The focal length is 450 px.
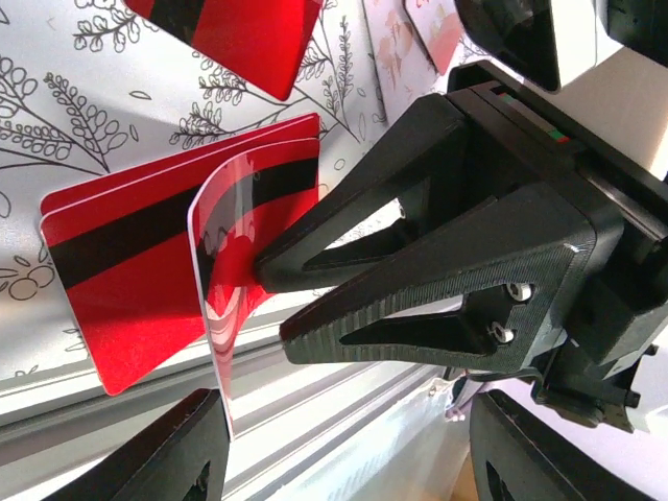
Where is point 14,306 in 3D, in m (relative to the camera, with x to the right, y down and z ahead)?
(-0.064, 0.011, 0.091)

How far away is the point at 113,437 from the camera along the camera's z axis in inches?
4.92

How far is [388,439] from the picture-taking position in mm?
337

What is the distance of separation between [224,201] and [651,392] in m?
0.38

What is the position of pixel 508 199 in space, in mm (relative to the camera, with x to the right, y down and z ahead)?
(44, -13, 113)

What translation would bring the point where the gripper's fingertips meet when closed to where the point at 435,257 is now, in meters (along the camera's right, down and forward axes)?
(0.022, -0.032, 0.017)

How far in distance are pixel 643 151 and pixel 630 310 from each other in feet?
0.13

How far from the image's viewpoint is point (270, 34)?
11.8 cm

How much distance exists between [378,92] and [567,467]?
14.1 cm

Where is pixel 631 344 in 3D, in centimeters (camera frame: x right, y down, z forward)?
(8.3, 2.6, 12.3)

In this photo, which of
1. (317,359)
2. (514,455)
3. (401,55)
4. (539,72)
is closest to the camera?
(514,455)

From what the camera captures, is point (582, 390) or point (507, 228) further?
point (582, 390)

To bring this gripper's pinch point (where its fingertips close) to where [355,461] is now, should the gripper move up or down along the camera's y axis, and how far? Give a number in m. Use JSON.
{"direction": "down", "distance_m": 0.104}

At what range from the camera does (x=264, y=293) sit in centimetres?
15.5

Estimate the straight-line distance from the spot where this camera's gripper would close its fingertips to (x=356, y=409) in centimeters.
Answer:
18.0

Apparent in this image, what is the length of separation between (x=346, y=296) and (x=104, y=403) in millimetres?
70

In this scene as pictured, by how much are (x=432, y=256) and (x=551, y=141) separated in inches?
1.94

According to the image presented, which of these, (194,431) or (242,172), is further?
(242,172)

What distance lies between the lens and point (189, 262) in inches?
4.84

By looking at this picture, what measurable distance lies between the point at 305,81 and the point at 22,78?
2.98 inches

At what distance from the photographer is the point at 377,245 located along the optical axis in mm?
164

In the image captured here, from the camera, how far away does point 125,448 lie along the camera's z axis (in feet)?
0.22

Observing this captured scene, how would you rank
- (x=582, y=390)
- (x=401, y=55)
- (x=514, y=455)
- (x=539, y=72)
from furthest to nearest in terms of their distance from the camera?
(x=582, y=390), (x=401, y=55), (x=539, y=72), (x=514, y=455)

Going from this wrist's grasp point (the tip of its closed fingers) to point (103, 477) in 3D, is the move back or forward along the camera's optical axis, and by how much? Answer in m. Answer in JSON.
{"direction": "back", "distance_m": 0.037}

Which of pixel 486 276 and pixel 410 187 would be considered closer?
pixel 486 276

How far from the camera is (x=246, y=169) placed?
0.12 meters

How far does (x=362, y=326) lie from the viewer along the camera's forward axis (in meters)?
0.12
